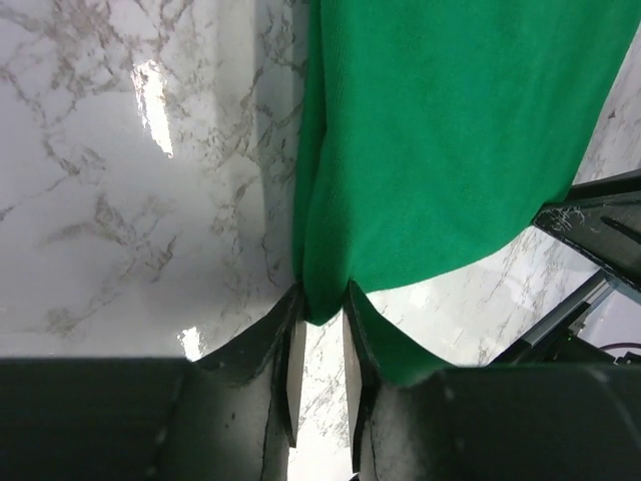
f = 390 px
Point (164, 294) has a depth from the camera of 12 centimetres.
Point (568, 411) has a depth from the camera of 3 centimetres.
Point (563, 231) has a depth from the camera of 24 centimetres.
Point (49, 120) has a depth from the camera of 8 centimetres.
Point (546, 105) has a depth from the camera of 20 centimetres.
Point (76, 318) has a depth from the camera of 10 centimetres.
